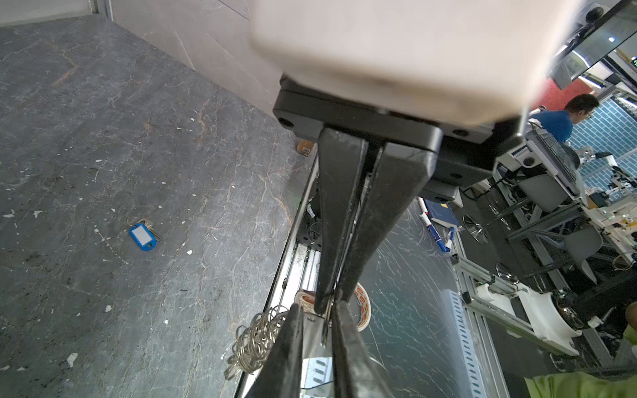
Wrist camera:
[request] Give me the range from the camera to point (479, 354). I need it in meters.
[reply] 0.535
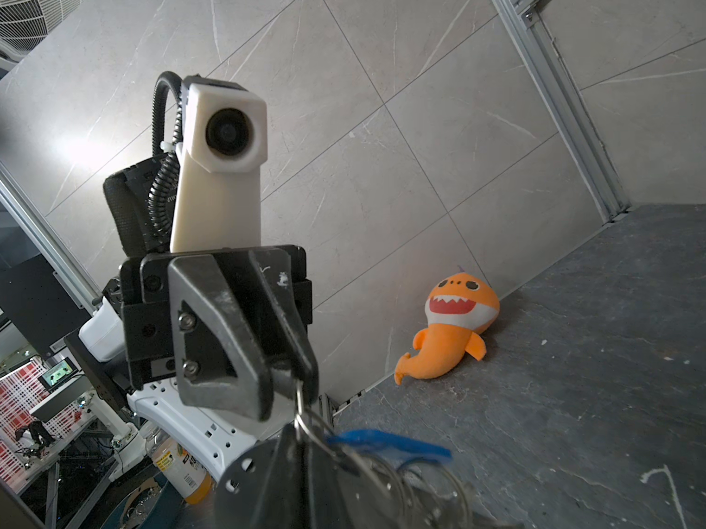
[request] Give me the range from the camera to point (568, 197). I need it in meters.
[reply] 0.750
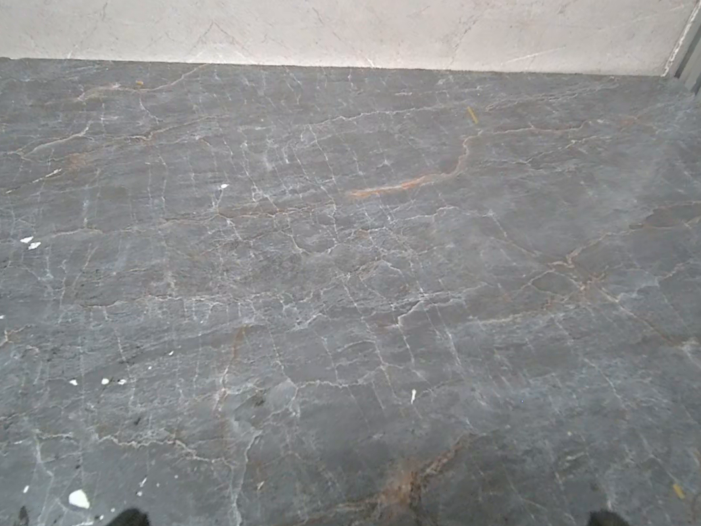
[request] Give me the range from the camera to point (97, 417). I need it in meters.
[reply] 0.191
